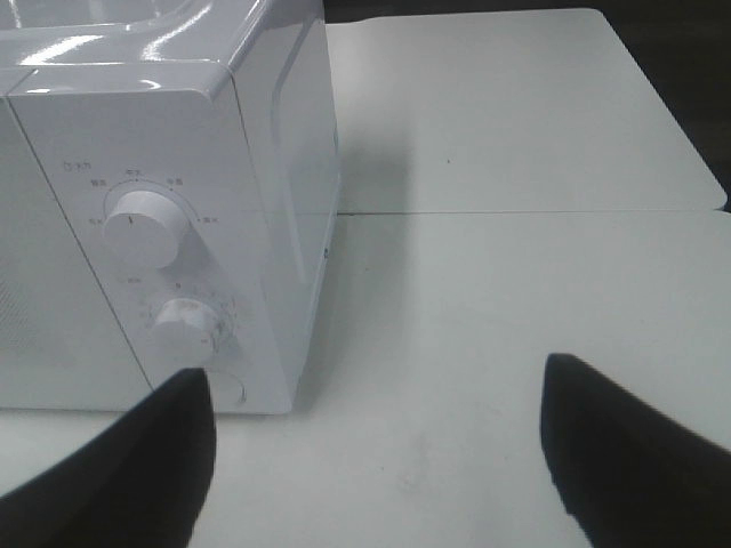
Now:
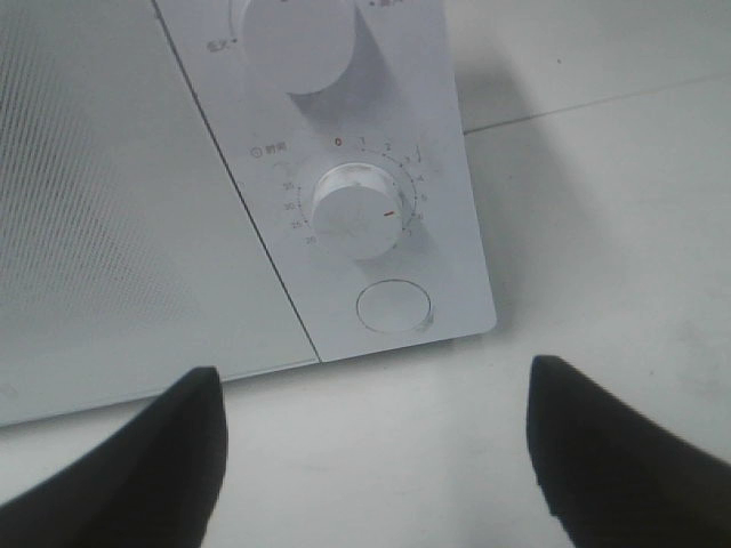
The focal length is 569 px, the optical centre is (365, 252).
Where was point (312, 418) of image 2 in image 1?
hidden
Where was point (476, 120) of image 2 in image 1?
[364, 204]
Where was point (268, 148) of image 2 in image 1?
[129, 280]
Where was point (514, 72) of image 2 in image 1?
[412, 161]
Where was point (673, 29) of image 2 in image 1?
[547, 152]
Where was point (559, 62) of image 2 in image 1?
[449, 161]
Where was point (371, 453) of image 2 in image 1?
hidden
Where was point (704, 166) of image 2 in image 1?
[502, 296]
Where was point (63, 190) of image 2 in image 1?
out of view
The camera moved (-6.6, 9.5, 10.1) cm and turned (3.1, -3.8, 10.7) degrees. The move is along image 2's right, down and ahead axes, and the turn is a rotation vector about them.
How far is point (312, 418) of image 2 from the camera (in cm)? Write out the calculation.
Same point in image 1: hidden, so can't triangulate
Estimated depth ≈ 28.7 cm
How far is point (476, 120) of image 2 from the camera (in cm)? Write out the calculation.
Same point in image 1: (364, 204)
Lens distortion: small
Corrected for the turn = (364, 204) rotated by (-3.1, 3.8, -10.7) degrees = (395, 232)
Parallax in y = 232 - 120 = 112 px
Pixels from centre = 232 - 252 = -20 px
Depth = (focal length × move down - pixels from centre × move ahead) / parallax = (569 × 9.5 - (-20) × 10.1) / 112 = (5405.5 - (-202)) / 112 = 5607.5 / 112 = 50.1 cm
